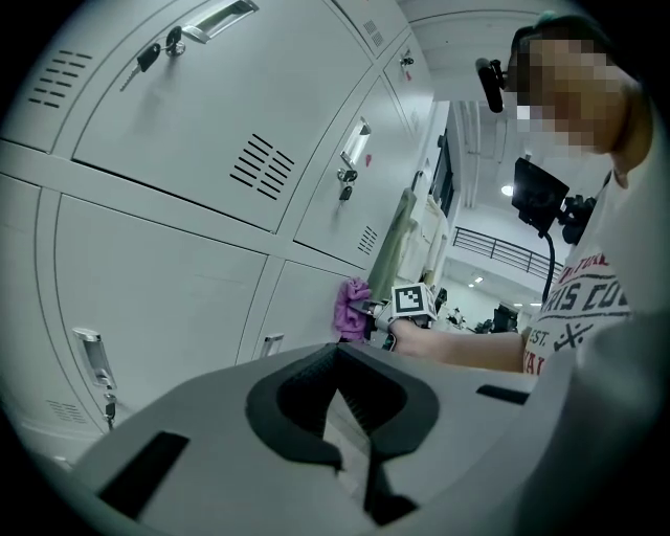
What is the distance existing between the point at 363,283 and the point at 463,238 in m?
7.279

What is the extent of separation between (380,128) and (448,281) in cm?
785.2

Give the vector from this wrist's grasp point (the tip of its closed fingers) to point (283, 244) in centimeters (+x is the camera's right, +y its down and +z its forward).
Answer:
(-8.9, -8.7, 11.9)

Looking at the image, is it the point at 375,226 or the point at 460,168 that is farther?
the point at 460,168

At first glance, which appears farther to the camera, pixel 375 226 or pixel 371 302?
pixel 375 226

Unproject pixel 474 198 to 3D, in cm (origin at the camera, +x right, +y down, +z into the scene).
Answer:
(558.9, -279.2, 493.2)

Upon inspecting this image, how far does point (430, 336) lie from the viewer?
26.2 centimetres

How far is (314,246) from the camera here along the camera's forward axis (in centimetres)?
27.8

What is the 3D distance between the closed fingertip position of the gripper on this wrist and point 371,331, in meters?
0.282

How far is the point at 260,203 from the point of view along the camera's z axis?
0.601ft

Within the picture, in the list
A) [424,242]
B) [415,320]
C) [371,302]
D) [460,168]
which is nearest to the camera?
[415,320]

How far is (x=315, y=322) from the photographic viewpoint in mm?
358

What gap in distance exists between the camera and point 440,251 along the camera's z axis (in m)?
1.224

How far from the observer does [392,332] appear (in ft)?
0.937

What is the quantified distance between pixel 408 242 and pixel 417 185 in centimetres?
44.1

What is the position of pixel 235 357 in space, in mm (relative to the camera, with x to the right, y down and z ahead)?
(-176, 157, 224)

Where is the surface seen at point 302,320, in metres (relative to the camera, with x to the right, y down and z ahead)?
(-0.074, 0.115, 0.321)

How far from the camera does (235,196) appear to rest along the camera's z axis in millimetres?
158

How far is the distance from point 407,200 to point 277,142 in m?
0.978

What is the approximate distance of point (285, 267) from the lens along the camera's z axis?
0.246 meters

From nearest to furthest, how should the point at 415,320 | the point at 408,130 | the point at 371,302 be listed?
the point at 415,320
the point at 371,302
the point at 408,130

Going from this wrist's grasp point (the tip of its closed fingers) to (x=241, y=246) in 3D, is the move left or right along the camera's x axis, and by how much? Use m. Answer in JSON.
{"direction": "left", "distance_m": 0.131}

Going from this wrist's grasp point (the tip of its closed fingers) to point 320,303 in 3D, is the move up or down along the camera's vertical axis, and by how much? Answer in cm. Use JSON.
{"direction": "down", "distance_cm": 2.8}

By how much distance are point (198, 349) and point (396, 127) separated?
62.8 cm

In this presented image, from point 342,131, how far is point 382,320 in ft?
1.170

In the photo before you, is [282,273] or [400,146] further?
[400,146]

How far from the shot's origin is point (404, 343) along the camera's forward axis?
0.270 m
